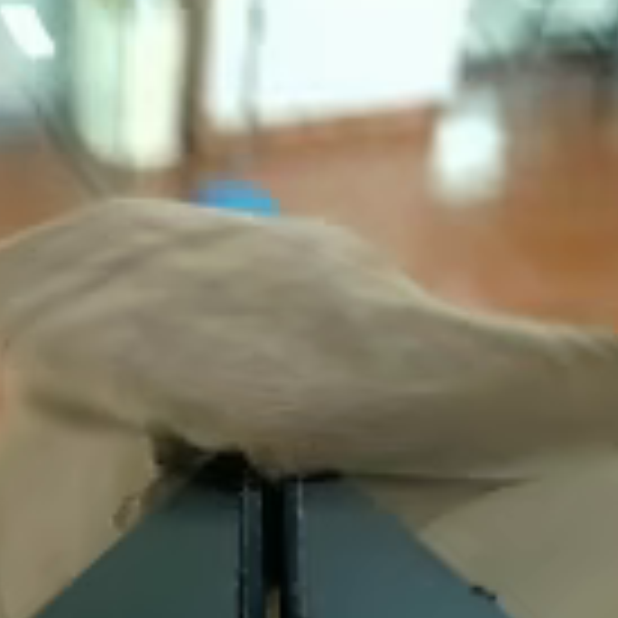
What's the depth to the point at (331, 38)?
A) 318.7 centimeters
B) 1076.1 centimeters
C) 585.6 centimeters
A

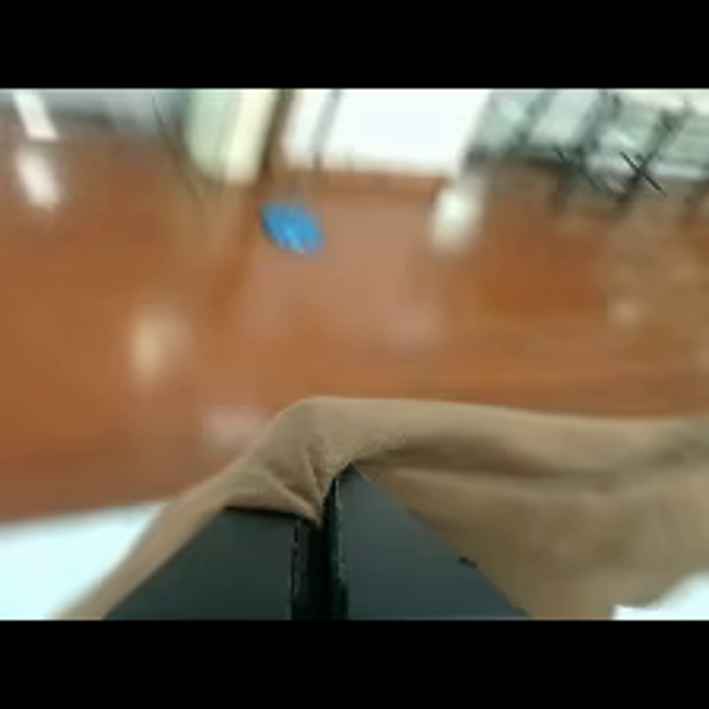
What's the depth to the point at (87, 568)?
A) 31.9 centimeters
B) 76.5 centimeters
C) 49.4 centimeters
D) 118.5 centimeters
B

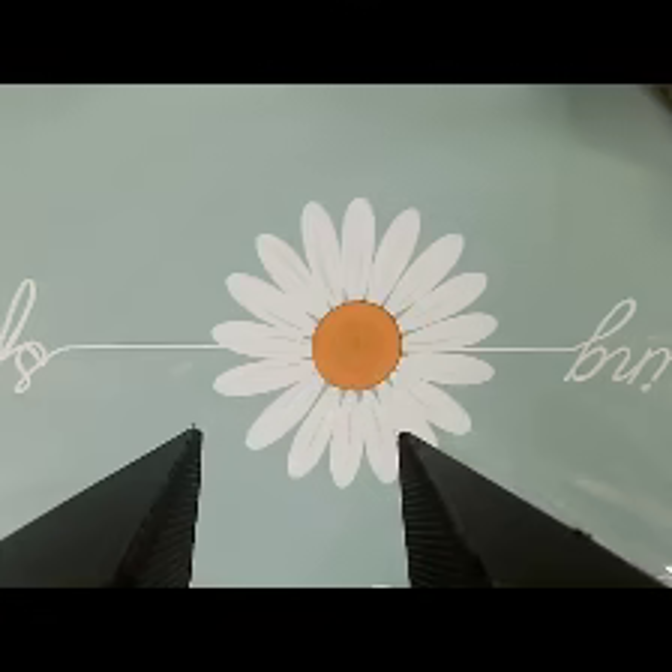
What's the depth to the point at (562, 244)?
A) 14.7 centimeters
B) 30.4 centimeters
B

